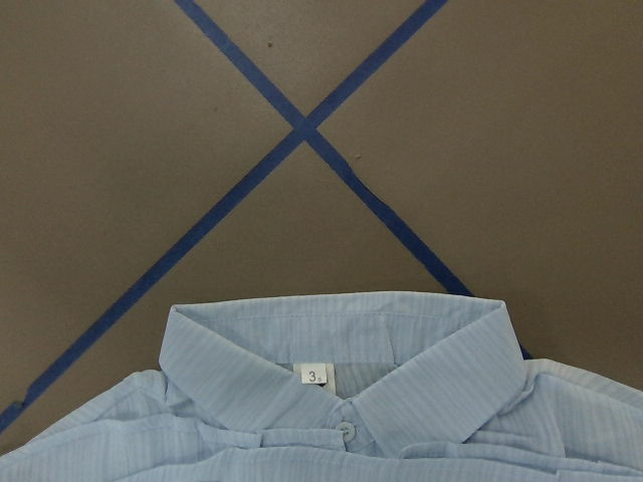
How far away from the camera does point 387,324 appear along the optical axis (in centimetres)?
27.7

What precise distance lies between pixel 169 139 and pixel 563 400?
0.287 m

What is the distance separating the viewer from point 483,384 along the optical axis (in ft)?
0.866

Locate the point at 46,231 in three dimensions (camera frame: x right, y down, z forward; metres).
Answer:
(-0.185, -0.005, 0.312)

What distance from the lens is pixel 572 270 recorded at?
0.268 meters

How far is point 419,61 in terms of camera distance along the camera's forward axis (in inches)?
11.38

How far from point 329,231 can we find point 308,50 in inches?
4.64

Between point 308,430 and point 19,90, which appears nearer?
point 308,430

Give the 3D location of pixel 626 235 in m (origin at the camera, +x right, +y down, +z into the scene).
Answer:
(0.174, -0.002, 0.265)

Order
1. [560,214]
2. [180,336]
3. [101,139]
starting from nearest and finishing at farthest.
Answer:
[560,214]
[180,336]
[101,139]

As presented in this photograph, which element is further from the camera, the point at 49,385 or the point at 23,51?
the point at 23,51

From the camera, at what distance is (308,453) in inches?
10.92

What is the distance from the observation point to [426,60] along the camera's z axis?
28.8cm

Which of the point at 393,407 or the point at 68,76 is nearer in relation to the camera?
the point at 393,407

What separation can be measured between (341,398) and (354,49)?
0.713 feet

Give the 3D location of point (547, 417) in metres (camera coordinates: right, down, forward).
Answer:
(0.127, 0.101, 0.263)

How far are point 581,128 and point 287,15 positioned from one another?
0.640ft

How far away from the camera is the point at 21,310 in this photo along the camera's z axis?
31.0 centimetres

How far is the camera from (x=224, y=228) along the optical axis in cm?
29.7

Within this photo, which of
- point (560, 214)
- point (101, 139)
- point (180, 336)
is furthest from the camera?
point (101, 139)

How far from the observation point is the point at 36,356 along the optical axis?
30.7 cm

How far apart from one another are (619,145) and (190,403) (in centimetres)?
30.1

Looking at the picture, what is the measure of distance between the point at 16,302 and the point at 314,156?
22.3 cm
